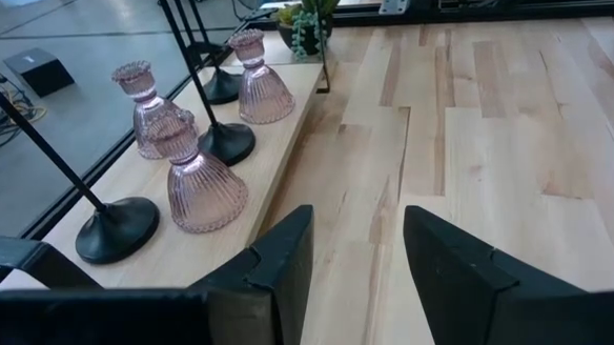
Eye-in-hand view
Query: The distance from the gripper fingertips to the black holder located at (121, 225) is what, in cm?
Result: 25.5
